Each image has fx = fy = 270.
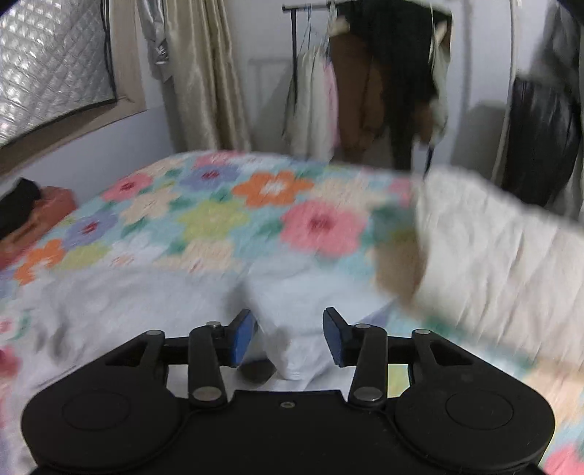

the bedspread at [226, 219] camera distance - 51.1 cm
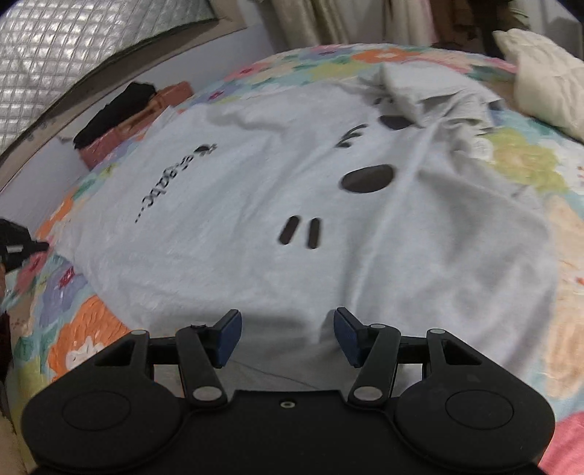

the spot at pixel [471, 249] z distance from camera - 15.6 cm
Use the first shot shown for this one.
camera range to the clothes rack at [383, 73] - 69.4 cm
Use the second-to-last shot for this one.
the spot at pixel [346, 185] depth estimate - 59.6 cm
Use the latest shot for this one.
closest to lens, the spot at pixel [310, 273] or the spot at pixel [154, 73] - The spot at pixel [310, 273]
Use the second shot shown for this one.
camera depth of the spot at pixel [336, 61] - 53.8 cm
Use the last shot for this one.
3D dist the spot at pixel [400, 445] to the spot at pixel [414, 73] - 34.2 cm
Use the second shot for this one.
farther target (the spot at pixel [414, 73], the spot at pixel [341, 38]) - The spot at pixel [341, 38]
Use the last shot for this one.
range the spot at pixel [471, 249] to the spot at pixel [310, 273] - 11.5 cm
